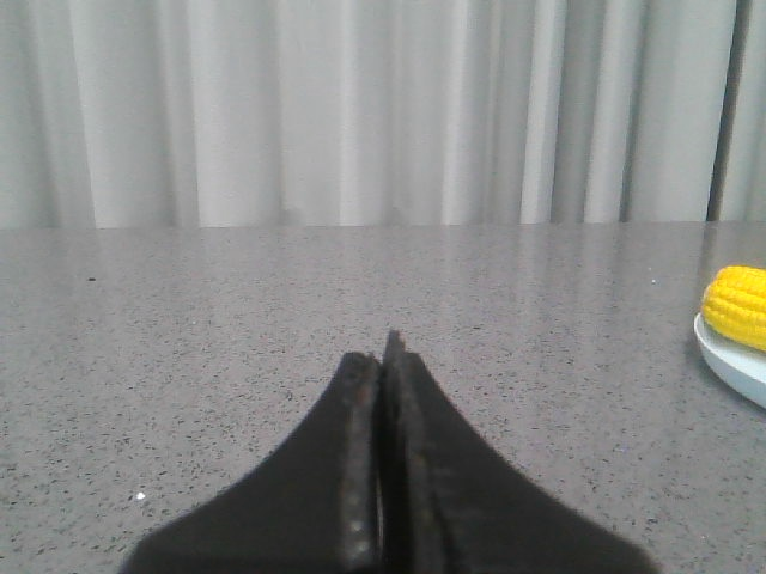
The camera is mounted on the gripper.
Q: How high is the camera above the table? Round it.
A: approximately 0.17 meters
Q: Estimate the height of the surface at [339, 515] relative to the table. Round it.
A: approximately 0.13 meters
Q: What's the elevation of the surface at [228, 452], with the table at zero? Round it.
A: approximately 0.00 meters
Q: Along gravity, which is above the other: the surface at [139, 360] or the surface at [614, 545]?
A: the surface at [614, 545]
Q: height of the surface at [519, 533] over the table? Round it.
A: approximately 0.13 meters
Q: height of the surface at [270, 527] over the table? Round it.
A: approximately 0.13 meters
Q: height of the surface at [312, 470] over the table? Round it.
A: approximately 0.12 meters
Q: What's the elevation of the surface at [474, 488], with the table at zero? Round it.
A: approximately 0.12 meters
